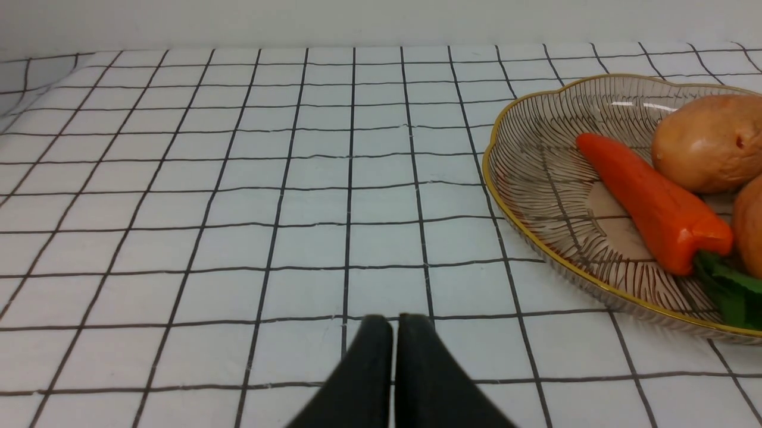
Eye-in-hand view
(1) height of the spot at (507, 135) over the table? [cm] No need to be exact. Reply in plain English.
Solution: Relative to the table, the height of the spot at (507, 135) is 4 cm.
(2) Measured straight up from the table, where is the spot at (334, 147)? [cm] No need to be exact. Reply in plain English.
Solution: Measured up from the table, the spot at (334, 147) is at 0 cm.
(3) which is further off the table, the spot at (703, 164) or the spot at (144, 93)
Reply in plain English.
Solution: Of the spot at (703, 164) and the spot at (144, 93), the spot at (703, 164) is higher.
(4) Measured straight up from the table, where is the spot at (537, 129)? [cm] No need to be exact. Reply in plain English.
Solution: Relative to the table, the height of the spot at (537, 129) is 3 cm.
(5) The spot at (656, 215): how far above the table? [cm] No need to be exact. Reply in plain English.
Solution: Measured up from the table, the spot at (656, 215) is at 3 cm.
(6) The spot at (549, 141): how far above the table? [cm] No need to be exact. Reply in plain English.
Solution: Measured up from the table, the spot at (549, 141) is at 2 cm.
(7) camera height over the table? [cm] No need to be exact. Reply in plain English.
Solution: The lens's height over the table is 23 cm.
